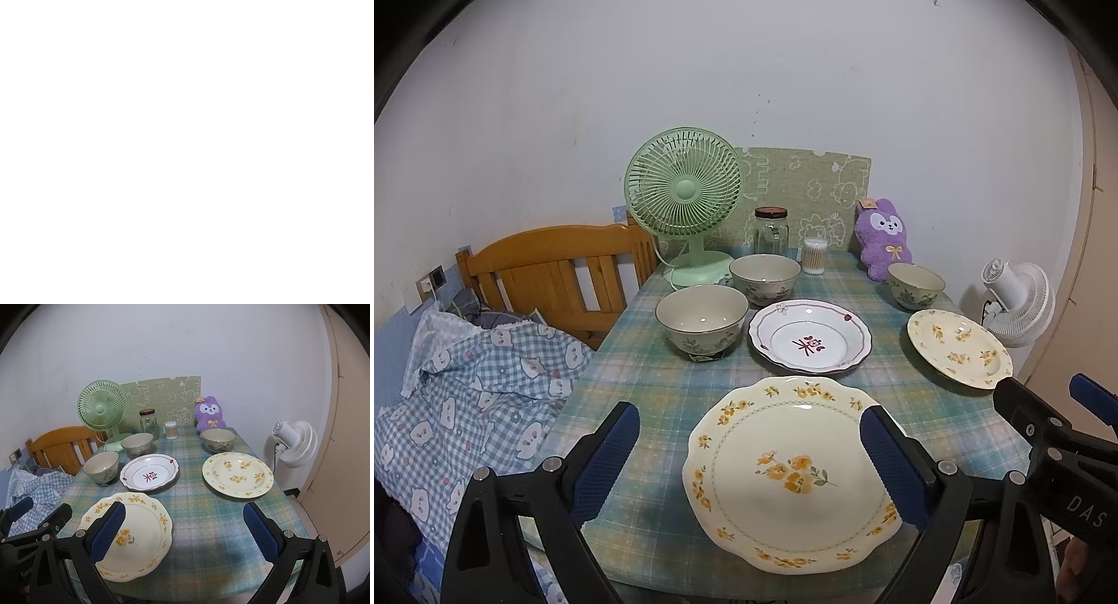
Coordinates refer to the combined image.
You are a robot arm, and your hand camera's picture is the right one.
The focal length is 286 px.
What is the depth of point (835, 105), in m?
0.52
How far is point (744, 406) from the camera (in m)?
0.30
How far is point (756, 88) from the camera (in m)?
0.51
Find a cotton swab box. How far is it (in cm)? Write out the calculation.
Location: (815, 256)
Endpoints: (812, 274), (815, 237)
Size in the image = √((815 - 812)² + (274 - 237)²) = 37 px
True size ≈ 8.5 cm
Depth = focal length × true size / size in the image = 286 × 8.5 / 37 = 65.7 cm
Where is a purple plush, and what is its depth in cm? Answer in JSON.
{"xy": [883, 237], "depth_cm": 59.1}
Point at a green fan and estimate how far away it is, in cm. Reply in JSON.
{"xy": [684, 196], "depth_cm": 44.1}
